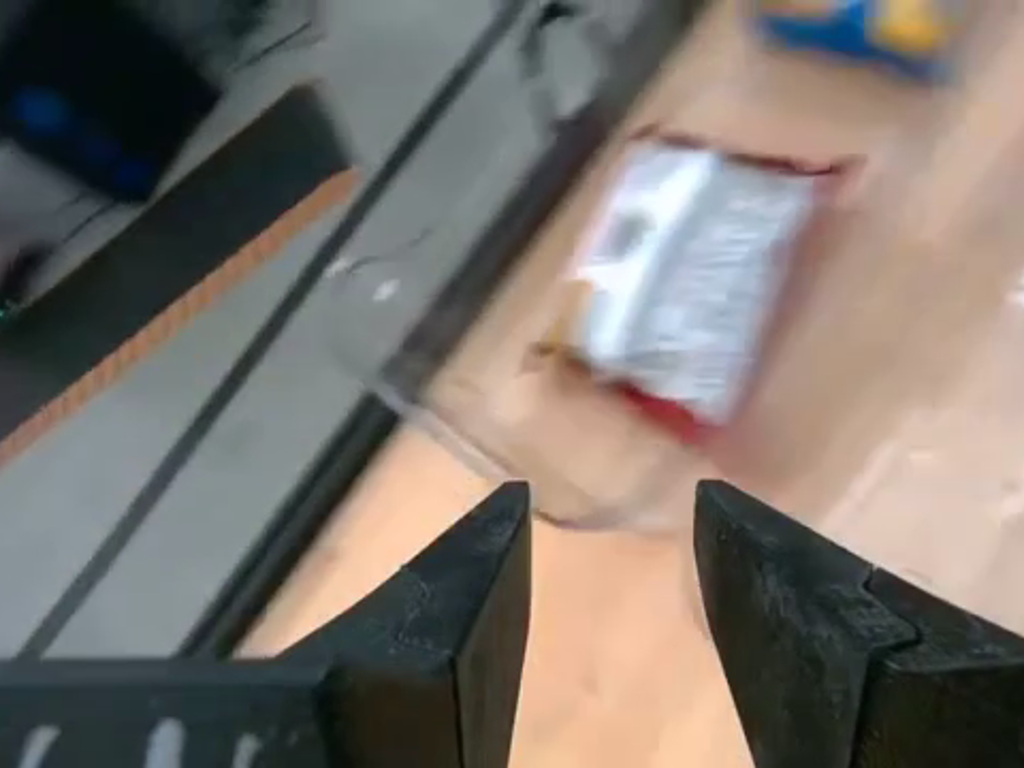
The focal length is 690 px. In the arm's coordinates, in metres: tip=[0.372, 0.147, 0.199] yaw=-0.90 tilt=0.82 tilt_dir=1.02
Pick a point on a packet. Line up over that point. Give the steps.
Packet: at (696, 269)
Going straight down, the gripper lands at: (759, 618)
Offset right in the picture ≈ -0.006 m
Offset up in the picture ≈ 0.140 m
Picture right, in the arm's axes = (cos(yaw), sin(yaw)) = (cos(-0.90), sin(-0.90)) = (0.622, -0.783)
Picture up, in the arm's axes = (-sin(yaw), cos(yaw)) = (0.783, 0.622)
Move = offset right · picture right + offset up · picture up = -0.006 · (0.622, -0.783) + 0.140 · (0.783, 0.622) = (0.106, 0.092) m
Goal = tip + move = (0.372, 0.147) + (0.106, 0.092) = (0.478, 0.239) m
Length of the move = √(0.106² + 0.092²) = 0.140 m
Already lined up (within 0.02 m)? 0.140 ≥ 0.02, so no
